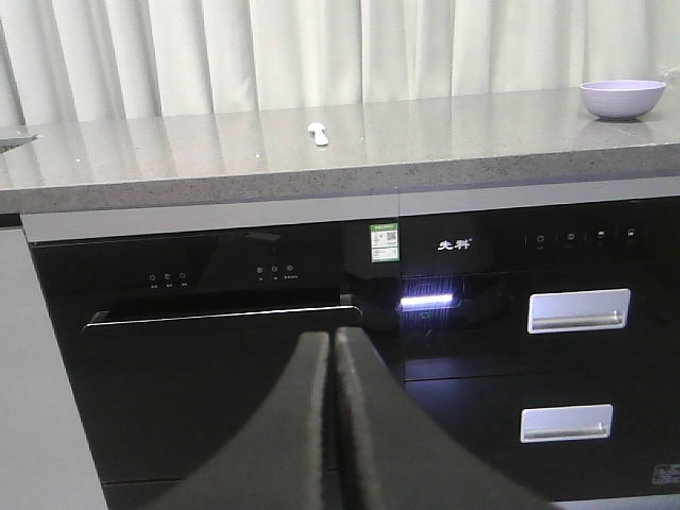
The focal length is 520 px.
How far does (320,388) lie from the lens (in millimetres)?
91

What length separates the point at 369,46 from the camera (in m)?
1.306

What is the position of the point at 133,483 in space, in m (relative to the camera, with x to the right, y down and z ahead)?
(-0.367, 0.474, 1.010)

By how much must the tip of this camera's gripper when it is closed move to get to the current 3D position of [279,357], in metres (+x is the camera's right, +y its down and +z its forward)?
(-0.082, 0.182, 0.783)

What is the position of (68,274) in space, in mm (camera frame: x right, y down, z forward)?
(-412, 65, 848)

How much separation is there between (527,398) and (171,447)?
652 millimetres

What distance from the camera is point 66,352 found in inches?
35.27

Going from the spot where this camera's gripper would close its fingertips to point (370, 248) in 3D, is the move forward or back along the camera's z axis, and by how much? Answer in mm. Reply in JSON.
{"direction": "forward", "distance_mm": 722}

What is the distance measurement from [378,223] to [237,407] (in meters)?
0.423

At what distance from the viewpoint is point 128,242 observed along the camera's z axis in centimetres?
83.1

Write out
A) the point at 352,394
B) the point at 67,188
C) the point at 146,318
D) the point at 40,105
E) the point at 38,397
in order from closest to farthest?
the point at 352,394 → the point at 67,188 → the point at 146,318 → the point at 38,397 → the point at 40,105

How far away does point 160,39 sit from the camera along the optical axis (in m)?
1.319

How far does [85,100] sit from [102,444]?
0.879m

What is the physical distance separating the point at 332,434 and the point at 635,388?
3.323 feet

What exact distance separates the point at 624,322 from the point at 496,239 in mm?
275

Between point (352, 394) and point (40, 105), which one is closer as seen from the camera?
point (352, 394)

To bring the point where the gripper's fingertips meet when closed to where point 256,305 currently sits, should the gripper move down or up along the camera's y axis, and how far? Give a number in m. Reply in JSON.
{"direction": "down", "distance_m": 0.089}

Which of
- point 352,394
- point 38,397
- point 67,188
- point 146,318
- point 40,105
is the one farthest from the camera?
point 40,105

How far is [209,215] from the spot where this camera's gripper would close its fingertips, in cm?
72.2

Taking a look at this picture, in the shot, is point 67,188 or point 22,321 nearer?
point 67,188

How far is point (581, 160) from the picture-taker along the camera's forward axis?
0.772 m

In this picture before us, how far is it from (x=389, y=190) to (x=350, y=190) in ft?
0.195

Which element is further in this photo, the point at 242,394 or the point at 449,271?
the point at 242,394

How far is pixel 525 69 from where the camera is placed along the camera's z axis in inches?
52.87

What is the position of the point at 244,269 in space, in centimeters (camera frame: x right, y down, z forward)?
(-13.4, 5.8, 85.3)

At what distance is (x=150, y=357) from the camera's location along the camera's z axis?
35.55 inches

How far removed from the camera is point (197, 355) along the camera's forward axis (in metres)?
0.904
